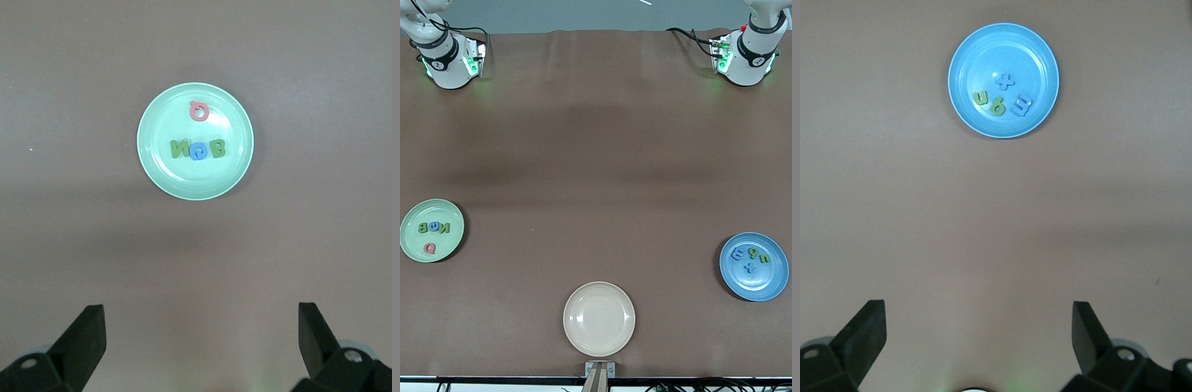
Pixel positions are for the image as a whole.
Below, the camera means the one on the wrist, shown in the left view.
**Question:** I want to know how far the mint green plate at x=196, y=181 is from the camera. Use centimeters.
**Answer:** The distance between the lens and the mint green plate at x=196, y=181 is 58.5 centimeters.

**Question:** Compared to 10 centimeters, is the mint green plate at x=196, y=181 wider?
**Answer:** Yes.

